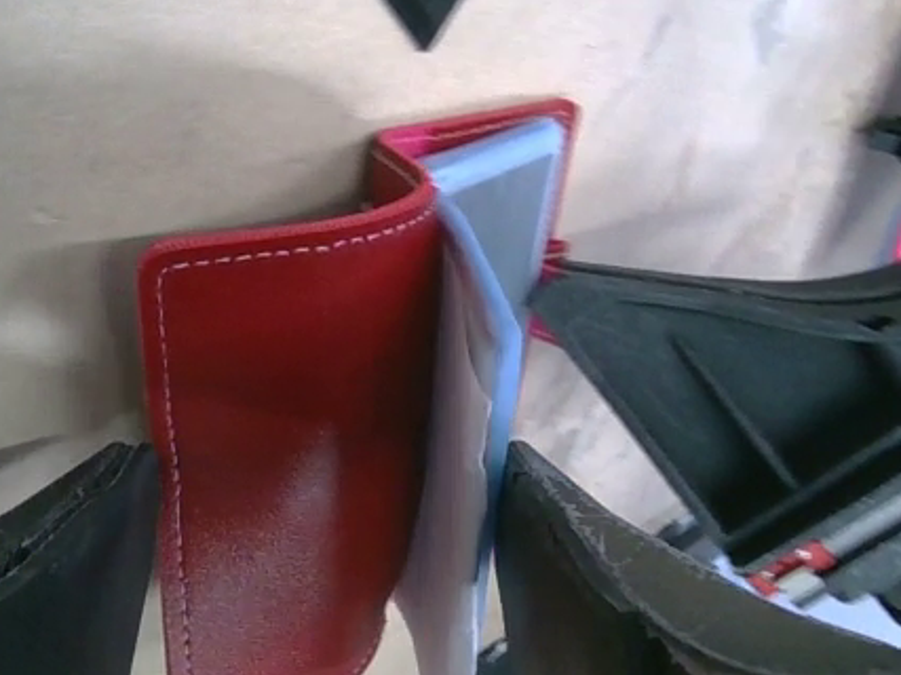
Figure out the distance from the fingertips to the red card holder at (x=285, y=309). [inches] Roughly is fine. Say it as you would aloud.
One inch.
